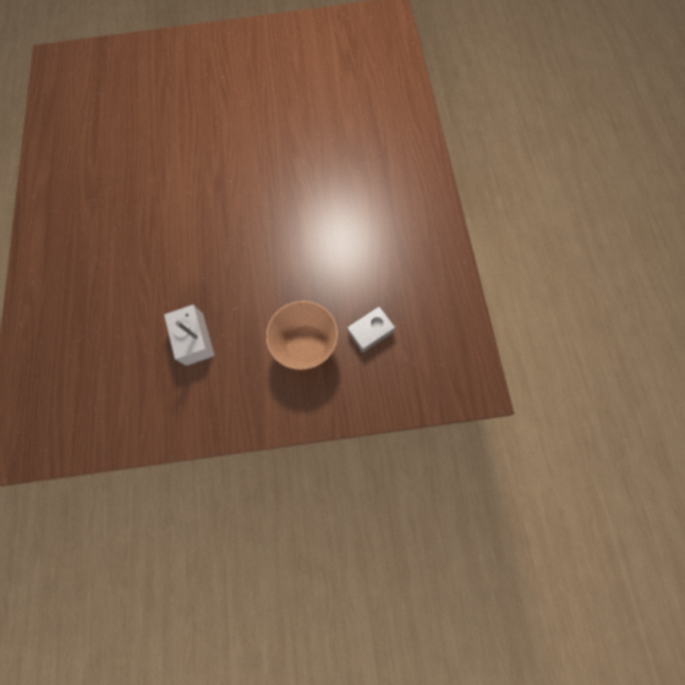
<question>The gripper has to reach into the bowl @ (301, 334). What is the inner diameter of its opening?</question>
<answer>~0.11 m.</answer>
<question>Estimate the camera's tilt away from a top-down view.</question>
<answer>~17°.</answer>
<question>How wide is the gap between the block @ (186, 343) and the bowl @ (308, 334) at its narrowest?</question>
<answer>~0.10 m.</answer>
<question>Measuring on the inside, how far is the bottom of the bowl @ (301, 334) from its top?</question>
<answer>~0.05 m.</answer>
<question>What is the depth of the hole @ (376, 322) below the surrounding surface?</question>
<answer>~0.01 m.</answer>
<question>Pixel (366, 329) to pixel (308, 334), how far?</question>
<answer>~0.10 m.</answer>
